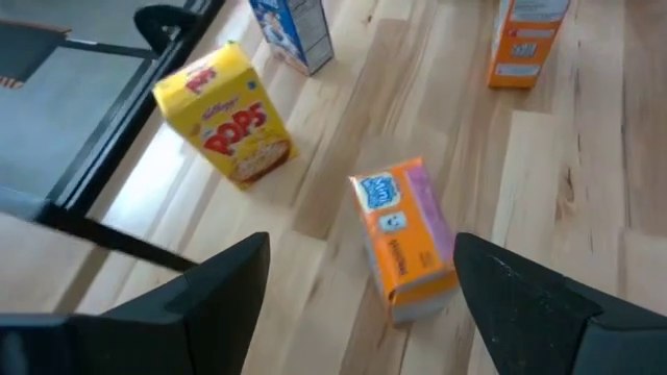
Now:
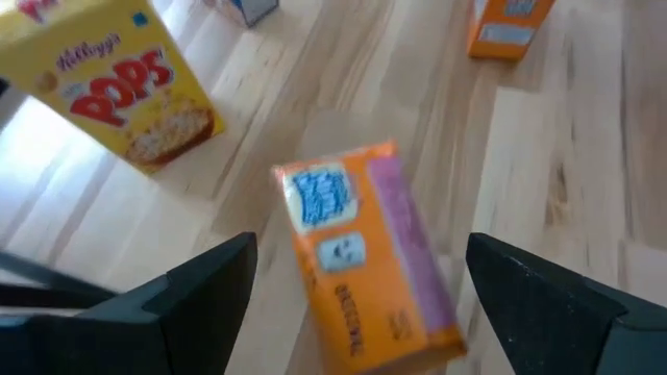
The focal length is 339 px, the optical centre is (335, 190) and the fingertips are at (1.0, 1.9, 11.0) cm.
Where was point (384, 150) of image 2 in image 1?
[416, 161]
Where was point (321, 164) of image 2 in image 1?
[376, 173]
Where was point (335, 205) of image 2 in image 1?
[387, 197]
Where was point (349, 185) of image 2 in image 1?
[395, 185]
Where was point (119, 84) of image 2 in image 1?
[234, 127]
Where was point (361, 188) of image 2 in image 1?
[402, 186]
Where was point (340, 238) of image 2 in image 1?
[391, 214]
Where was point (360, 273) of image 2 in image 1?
[403, 232]
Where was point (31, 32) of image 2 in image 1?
[192, 102]
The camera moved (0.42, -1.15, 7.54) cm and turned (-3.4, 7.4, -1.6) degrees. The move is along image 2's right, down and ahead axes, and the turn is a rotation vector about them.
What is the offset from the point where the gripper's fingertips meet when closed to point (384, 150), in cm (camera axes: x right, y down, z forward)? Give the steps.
Match in image 1: (416, 161)
Lens distortion: small, but the point shifts too little to triangulate reliably
Depth by eye ≈ 11.4 cm
Right of the camera = (x - centre x) · depth / focal length = (384 - 335) · 11.4 / 339 = 1.6 cm
Down from the camera = (y - centre y) · depth / focal length = (150 - 190) · 11.4 / 339 = -1.3 cm
From the fingertips = (right, down, depth) - fingertips = (1.6, -1.3, 11.4) - (1.0, 1.9, 11.0) = (0.6, -3.2, 0.4) cm
Between the fingers? no
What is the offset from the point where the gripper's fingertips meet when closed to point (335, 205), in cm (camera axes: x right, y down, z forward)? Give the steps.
Match in image 1: (387, 197)
Lens distortion: small
Corrected for the turn = (387, 197) rotated by (3.4, -7.4, 1.6) degrees = (343, 178)
Disparity in y = 178 - 205 = -27 px
Pixels from centre = 178 - 190 = -12 px
Depth = (focal length · move down - pixels from centre · move ahead) / disparity = (339 · (-1.15) - (-12) · 7.54) / (-27) = (-389.85 - (-90.48)) / (-27) = -299.37 / (-27) = 11.1 cm
Right of the camera = (x - centre x) · depth / focal length = (335 - 335) · 11.1 / 339 = 0.0 cm
Down from the camera = (y - centre y) · depth / focal length = (205 - 190) · 11.1 / 339 = 0.5 cm
From the fingertips = (right, down, depth) - fingertips = (0.0, 0.5, 11.1) - (1.0, 1.9, 11.0) = (-1.0, -1.4, 0.1) cm
Between the fingers? maybe
